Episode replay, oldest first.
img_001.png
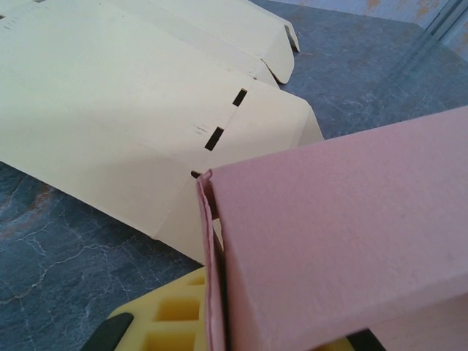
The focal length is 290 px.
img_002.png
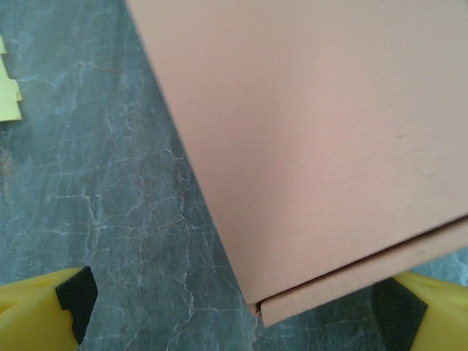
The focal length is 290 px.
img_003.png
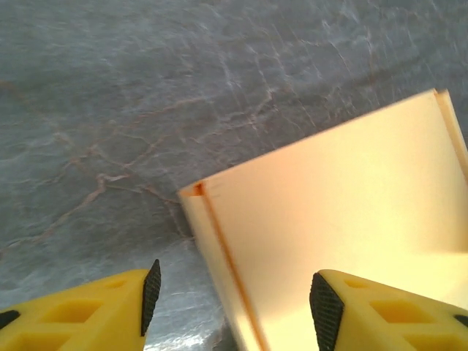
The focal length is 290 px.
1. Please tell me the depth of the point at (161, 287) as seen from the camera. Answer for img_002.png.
5.7 inches
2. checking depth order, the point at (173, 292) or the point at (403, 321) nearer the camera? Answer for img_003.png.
the point at (403, 321)
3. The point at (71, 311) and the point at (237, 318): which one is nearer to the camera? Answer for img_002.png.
the point at (71, 311)
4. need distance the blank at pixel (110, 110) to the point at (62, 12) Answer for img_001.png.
3.5 inches
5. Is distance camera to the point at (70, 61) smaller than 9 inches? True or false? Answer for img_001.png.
true
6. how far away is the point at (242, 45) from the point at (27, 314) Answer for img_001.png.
9.1 inches
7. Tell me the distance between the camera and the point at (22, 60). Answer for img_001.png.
6.1 inches
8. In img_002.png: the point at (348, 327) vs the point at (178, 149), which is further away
the point at (178, 149)
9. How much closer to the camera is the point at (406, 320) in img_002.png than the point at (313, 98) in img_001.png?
7.9 inches
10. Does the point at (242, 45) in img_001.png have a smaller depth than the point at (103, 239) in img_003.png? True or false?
false
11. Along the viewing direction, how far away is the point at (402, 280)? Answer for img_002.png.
3.1 inches
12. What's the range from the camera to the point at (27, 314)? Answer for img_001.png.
4.5 inches
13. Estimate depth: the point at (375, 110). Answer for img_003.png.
7.7 inches
